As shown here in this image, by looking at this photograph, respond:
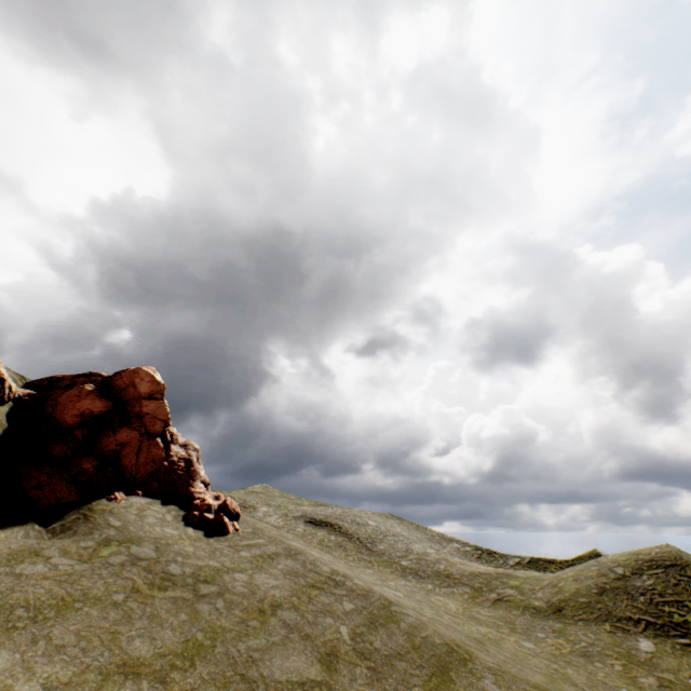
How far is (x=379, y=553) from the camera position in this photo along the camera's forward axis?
34938mm

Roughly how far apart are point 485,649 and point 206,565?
44.4 feet

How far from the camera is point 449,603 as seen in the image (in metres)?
25.6

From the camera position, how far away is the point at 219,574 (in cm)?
1533

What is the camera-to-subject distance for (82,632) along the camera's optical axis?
400 inches

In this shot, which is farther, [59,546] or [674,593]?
[674,593]

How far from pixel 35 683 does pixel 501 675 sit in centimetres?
1540

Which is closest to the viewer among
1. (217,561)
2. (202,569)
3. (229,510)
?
(202,569)

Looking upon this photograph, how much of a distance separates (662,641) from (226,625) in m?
25.6

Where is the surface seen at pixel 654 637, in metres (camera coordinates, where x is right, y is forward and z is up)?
(18.75, 20.94, -17.70)

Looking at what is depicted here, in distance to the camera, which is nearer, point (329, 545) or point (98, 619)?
point (98, 619)

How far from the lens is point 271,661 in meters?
11.5

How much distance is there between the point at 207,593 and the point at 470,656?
11034mm

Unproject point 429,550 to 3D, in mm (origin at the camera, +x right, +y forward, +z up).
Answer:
(9438, 38969, -23077)

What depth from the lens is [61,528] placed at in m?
15.4

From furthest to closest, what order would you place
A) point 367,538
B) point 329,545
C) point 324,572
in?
point 367,538 > point 329,545 > point 324,572

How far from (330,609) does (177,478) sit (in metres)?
13.6

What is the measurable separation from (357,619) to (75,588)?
425 inches

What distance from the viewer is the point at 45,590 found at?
36.7ft

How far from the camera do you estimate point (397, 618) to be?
15.5m

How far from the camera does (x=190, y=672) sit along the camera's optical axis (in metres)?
10.2

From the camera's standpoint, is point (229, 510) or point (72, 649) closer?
point (72, 649)

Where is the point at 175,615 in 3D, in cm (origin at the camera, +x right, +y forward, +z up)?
(-601, 1222, -956)
